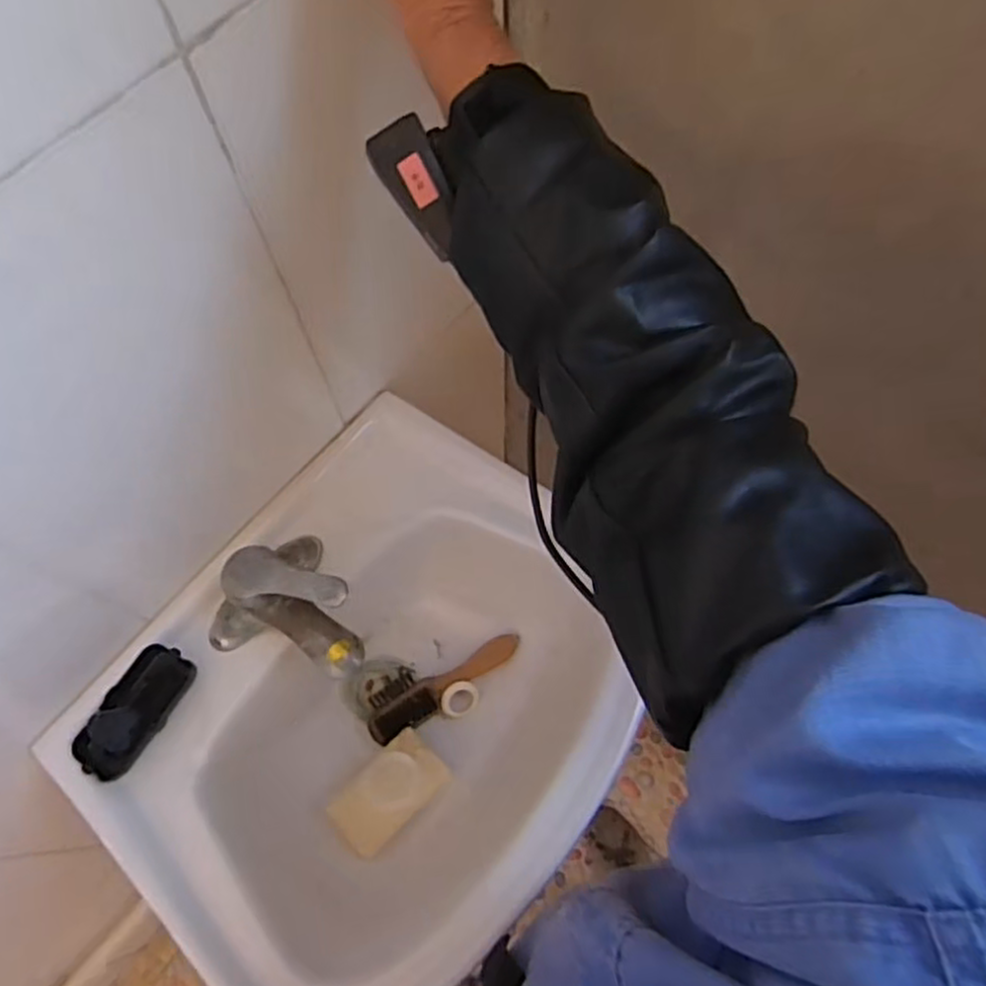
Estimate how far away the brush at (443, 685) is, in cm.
73.1
